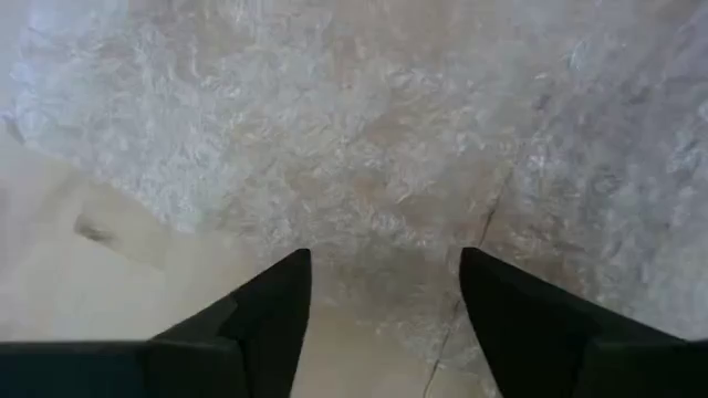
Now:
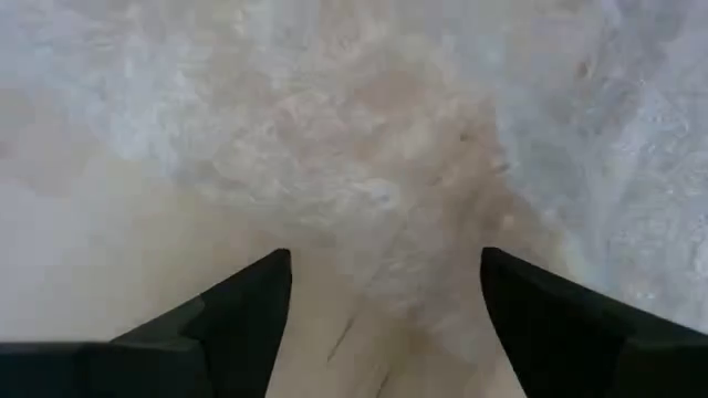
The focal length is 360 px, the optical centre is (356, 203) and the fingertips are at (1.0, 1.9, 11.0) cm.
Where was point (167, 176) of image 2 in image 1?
[232, 245]
